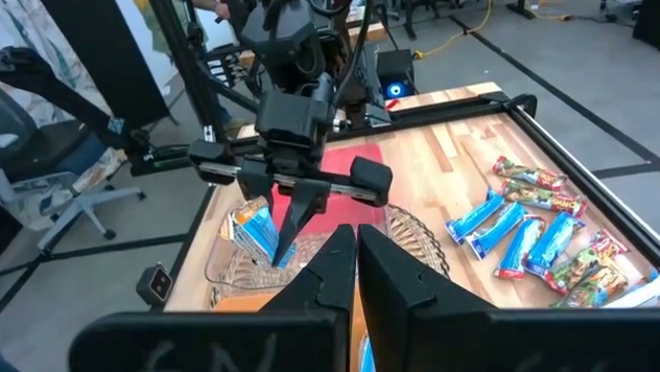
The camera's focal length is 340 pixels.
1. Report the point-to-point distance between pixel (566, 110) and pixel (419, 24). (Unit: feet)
roughly 9.4 feet
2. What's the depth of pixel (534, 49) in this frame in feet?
roughly 10.5 feet
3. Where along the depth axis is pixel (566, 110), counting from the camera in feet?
roughly 7.5 feet
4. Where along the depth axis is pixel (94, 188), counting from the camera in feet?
roughly 8.5 feet
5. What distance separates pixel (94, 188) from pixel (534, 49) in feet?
roughly 13.2 feet
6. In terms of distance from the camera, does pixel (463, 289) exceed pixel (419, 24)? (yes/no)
no
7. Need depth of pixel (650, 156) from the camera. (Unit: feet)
roughly 5.9 feet
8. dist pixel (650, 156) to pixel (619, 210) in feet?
roughly 5.9 feet
